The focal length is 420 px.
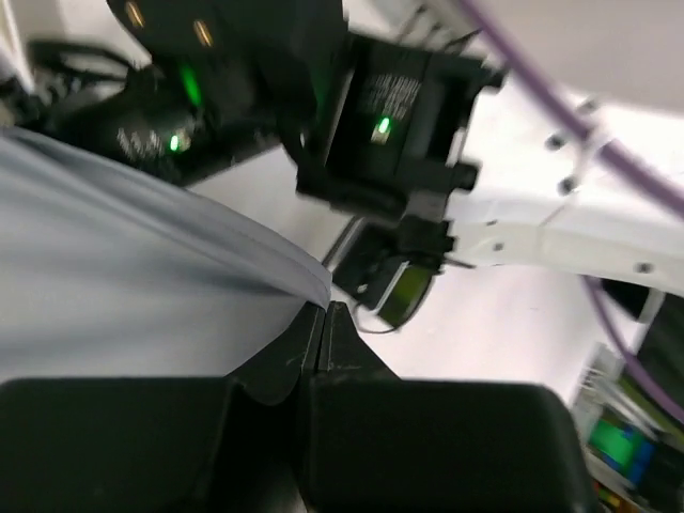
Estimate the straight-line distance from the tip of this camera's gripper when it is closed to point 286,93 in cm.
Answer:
8.1

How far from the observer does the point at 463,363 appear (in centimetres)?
59.4

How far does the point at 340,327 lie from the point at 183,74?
116 millimetres

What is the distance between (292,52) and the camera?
5.05 inches

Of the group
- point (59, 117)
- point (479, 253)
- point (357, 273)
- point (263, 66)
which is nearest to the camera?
point (263, 66)

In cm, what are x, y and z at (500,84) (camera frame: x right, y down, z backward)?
(7.1, -7.8, -18.4)

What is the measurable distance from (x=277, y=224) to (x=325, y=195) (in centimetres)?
27.1

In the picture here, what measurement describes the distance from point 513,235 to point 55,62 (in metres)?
0.316

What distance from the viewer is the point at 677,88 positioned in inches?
18.40

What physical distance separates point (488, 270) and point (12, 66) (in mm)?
565

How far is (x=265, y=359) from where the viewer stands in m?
0.088

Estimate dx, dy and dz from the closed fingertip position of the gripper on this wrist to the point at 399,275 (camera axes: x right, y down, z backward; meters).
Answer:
(0.079, 0.003, -0.380)

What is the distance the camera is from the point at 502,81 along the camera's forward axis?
18.5 centimetres

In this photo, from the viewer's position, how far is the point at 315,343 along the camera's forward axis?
98 mm

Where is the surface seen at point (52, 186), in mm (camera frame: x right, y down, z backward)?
(-136, -34, -194)

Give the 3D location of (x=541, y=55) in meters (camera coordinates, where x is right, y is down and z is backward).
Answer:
(0.253, -0.260, -0.523)

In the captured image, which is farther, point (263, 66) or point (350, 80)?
point (350, 80)

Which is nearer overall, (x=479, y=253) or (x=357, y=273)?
(x=479, y=253)

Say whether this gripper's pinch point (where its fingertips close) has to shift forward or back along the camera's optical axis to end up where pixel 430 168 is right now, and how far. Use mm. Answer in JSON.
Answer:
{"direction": "forward", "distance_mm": 36}

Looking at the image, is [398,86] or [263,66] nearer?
[263,66]

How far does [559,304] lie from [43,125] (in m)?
0.709

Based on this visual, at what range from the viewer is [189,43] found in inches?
5.25

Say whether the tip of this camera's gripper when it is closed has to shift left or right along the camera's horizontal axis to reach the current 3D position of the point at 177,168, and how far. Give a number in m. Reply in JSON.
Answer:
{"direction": "left", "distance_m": 0.073}

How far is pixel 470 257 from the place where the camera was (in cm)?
36.5

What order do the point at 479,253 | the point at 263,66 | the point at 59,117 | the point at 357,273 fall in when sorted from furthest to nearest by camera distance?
the point at 357,273
the point at 479,253
the point at 59,117
the point at 263,66

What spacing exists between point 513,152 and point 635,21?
0.389 metres

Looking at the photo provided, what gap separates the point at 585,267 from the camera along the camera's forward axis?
294 mm
